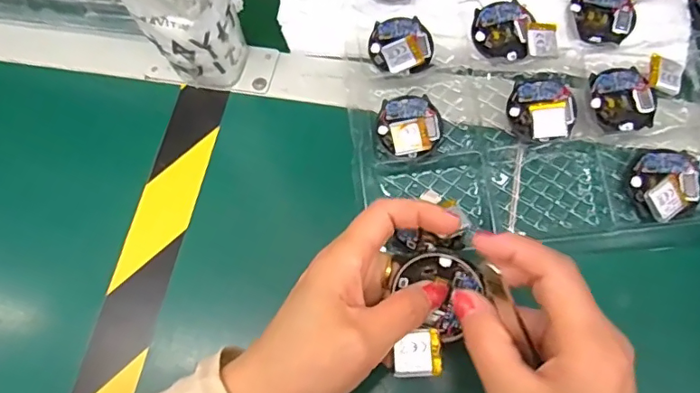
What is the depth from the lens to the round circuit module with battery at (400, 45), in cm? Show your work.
Edges: (367, 45), (433, 45)
Real span parallel to the image plane: about 4.4 cm
Span in pixels = 433 - 367 = 66 px
Focal length: about 520 px
Depth = focal length * real span / span in pixels = 520 * 4.4 / 66 = 34.7 cm
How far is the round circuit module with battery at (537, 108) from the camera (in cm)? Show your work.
Edges: (506, 109), (576, 109)
Real span parallel to the image plane: about 4.5 cm
Span in pixels = 576 - 506 = 70 px
Depth = focal length * real span / span in pixels = 520 * 4.5 / 70 = 33.4 cm
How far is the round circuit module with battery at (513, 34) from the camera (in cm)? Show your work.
Edges: (471, 30), (556, 30)
Real span parallel to the image plane: about 5.7 cm
Span in pixels = 556 - 471 = 85 px
Depth = focal length * real span / span in pixels = 520 * 5.7 / 85 = 34.9 cm
